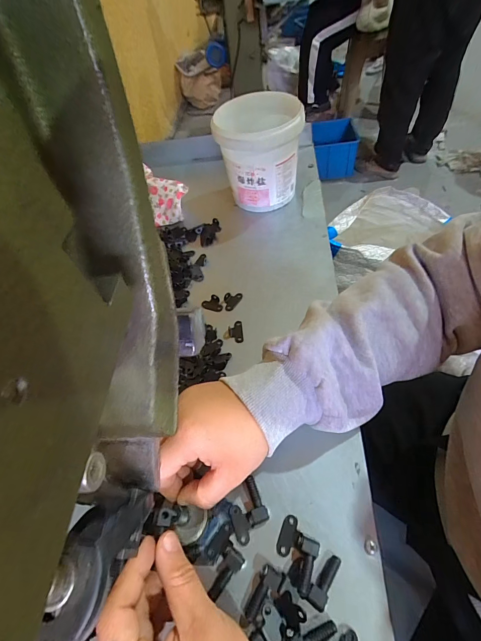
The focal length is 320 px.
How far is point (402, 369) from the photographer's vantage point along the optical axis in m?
0.290

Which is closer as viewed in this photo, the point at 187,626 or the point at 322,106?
the point at 187,626

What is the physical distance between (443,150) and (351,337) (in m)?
2.207

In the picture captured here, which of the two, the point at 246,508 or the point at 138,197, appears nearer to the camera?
the point at 138,197

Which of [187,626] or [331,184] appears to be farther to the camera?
[331,184]

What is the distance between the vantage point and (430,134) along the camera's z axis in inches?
71.97

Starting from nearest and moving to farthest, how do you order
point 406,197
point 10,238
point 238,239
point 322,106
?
1. point 10,238
2. point 238,239
3. point 406,197
4. point 322,106

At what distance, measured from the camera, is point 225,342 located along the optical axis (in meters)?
0.373

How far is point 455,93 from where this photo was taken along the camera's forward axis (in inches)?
65.47

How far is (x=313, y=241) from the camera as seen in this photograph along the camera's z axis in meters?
0.452

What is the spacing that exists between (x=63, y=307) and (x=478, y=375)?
13.02 inches

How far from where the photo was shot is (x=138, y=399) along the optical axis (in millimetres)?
146

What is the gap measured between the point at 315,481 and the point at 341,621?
90 millimetres

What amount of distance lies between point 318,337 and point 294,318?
0.426 ft

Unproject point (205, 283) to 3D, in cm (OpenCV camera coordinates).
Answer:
(-4.7, -5.0, 42.7)

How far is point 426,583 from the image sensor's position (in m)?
0.443

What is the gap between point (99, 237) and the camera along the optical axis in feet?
0.407

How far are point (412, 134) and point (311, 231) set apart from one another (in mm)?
1791

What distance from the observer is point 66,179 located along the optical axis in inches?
4.66

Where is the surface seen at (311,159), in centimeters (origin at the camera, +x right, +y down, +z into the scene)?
(12.5, -28.5, 56.8)

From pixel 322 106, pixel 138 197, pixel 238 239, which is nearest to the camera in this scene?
pixel 138 197

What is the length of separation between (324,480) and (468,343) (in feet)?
0.593

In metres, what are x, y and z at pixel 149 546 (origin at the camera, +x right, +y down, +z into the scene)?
(-0.059, 0.148, 0.210)
